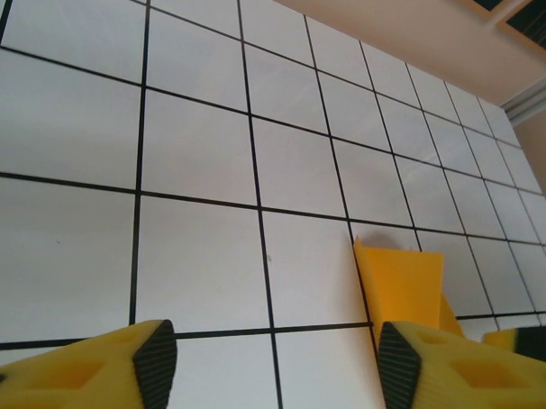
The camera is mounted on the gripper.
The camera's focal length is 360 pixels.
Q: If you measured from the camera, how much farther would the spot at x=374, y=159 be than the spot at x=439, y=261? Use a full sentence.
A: Seen from the camera, the spot at x=374, y=159 lies further off than the spot at x=439, y=261 by about 11.6 cm.
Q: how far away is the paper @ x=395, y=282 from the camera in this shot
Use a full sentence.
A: Along the camera's viewing axis, the paper @ x=395, y=282 is 30.5 cm out.
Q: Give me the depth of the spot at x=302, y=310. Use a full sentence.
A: The spot at x=302, y=310 is at a depth of 28.4 cm.
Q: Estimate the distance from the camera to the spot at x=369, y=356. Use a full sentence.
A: The camera's distance to the spot at x=369, y=356 comes out to 29.8 cm.
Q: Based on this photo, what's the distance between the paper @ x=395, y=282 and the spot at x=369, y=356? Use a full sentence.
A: The distance separating the paper @ x=395, y=282 and the spot at x=369, y=356 is roughly 6.6 cm.
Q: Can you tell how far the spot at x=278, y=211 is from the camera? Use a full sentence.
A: The depth of the spot at x=278, y=211 is 31.5 cm.
